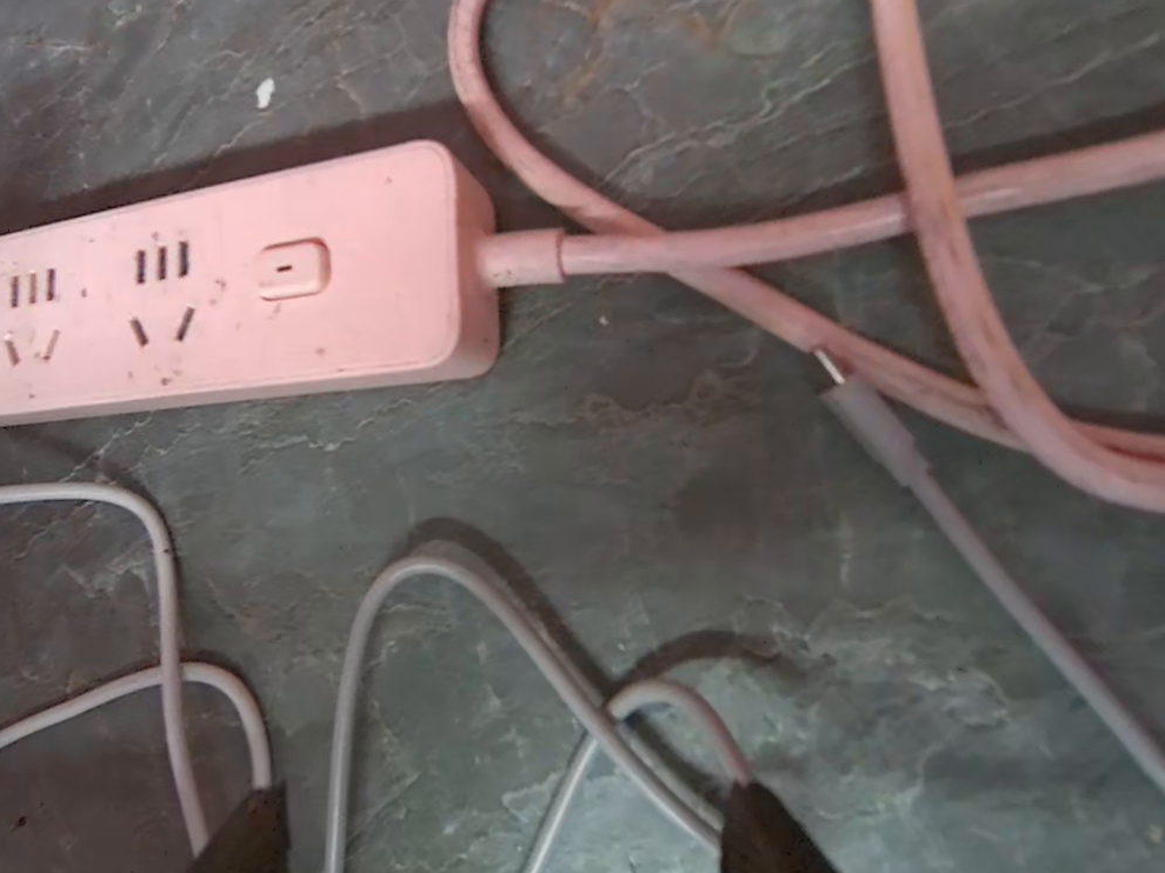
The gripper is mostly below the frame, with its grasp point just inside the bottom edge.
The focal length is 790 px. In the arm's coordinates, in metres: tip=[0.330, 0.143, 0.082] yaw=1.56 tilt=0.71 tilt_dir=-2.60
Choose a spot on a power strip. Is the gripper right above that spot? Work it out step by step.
Power strip: pixel (284, 282)
Where the gripper would land: (635, 711)
Offset right in the image ~ -0.067 m
Offset up in the image ~ 0.080 m
Image right, in the arm's axes = (cos(yaw), sin(yaw)) = (cos(1.56), sin(1.56)) = (0.011, 1.000)
Image up, in the arm's axes = (-sin(yaw), cos(yaw)) = (-1.000, 0.011)
Move = offset right * image right + offset up * image up = -0.067 * (0.011, 1.000) + 0.080 * (-1.000, 0.011) = (-0.081, -0.066) m
New position = tip + move = (0.330, 0.143) + (-0.081, -0.066) = (0.249, 0.077) m
Distance to move = sqrt((-0.081)**2 + (-0.066)**2) = 0.104 m
Lined up (within 0.02 m)? 0.104 >= 0.02, so no
